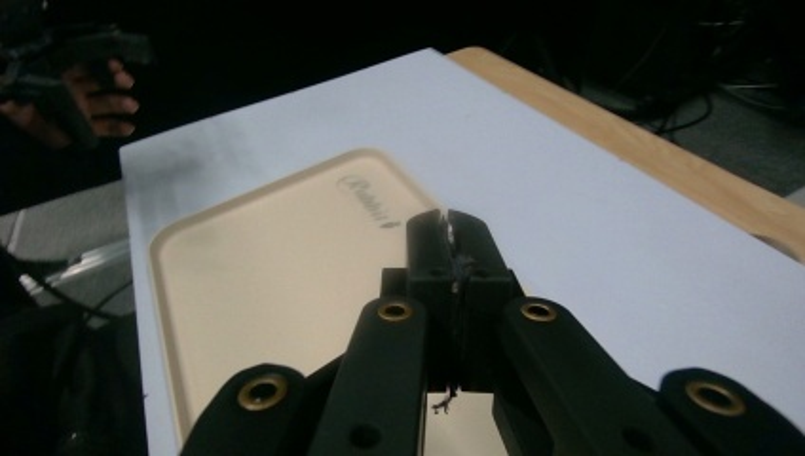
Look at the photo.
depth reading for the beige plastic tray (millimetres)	377
